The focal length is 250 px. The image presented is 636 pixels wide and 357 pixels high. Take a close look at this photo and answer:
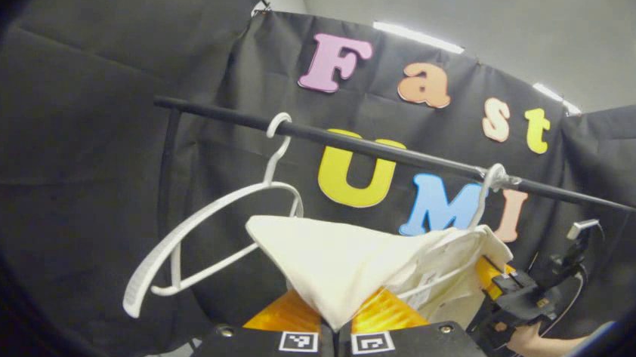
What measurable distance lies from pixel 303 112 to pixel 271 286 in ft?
2.895

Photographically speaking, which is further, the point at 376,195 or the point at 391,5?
the point at 391,5

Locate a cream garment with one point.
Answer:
(350, 264)

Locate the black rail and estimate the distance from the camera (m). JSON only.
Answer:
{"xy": [380, 151], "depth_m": 0.284}

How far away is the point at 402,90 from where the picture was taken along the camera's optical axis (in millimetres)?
975

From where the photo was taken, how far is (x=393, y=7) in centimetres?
194.3

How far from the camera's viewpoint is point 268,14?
1.013 metres

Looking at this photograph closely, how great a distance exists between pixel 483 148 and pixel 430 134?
284 millimetres

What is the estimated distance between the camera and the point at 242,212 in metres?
0.947

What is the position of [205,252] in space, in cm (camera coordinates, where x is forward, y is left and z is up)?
(96.4, 51.1, -39.2)

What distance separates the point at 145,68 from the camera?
1.962ft

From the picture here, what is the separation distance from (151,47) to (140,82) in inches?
5.99

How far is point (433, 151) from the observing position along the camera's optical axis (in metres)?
0.939

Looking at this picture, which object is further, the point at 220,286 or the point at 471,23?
the point at 471,23

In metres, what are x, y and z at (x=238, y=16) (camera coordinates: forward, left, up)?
(0.944, 0.446, 0.938)

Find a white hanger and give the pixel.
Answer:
[484,192]

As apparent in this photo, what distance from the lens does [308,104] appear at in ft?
3.360

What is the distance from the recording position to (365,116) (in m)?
0.990

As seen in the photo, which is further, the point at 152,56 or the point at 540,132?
the point at 540,132

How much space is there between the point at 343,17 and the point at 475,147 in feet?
8.754
